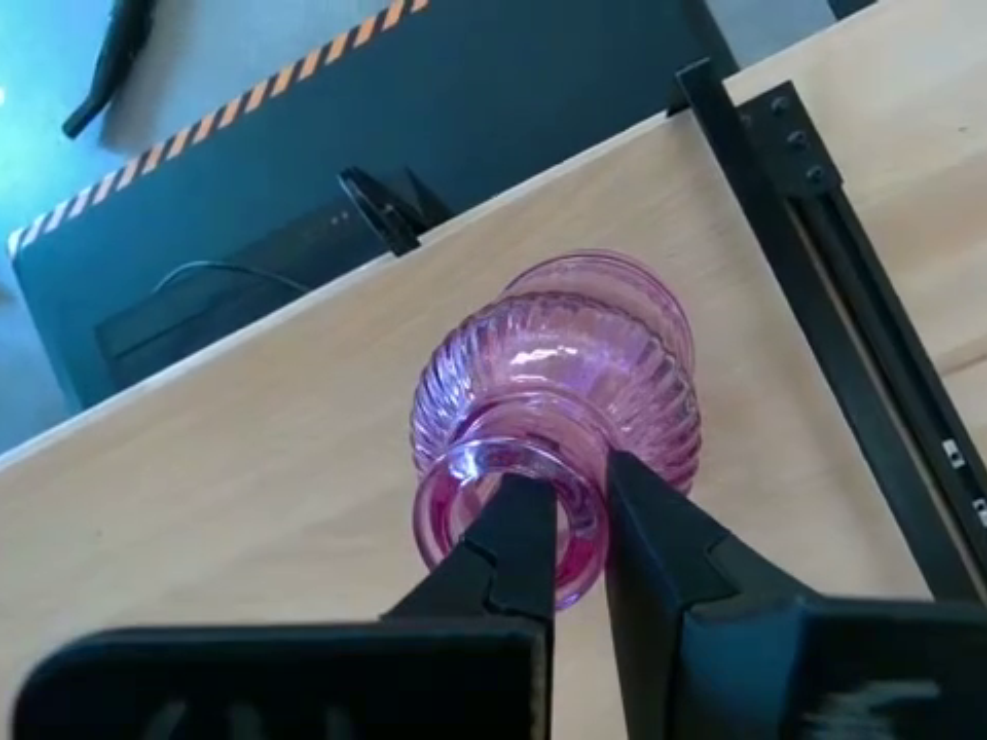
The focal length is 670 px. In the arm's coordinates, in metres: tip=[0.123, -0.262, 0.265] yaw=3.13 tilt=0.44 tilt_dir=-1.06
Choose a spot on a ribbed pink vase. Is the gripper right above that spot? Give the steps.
Ribbed pink vase: at (554, 387)
Going straight down, the gripper lands at: (628, 430)
Gap right in the picture ≈ -0.005 m
Gap up in the picture ≈ 0.016 m
Picture right, in the arm's axes = (cos(yaw), sin(yaw)) = (cos(3.13), sin(3.13)) = (-1.000, 0.012)
Picture up, in the arm's axes = (-sin(yaw), cos(yaw)) = (-0.012, -1.000)
Move = gap right * picture right + gap up * picture up = -0.005 * (-1.000, 0.012) + 0.016 * (-0.012, -1.000) = (0.005, -0.016) m
Target = tip + move = (0.123, -0.262) + (0.005, -0.016) = (0.128, -0.278) m
Distance to move = sqrt(0.005^2 + (-0.016)^2) = 0.017 m
Lined up (within 0.02 m)? 0.017 < 0.02, so yes
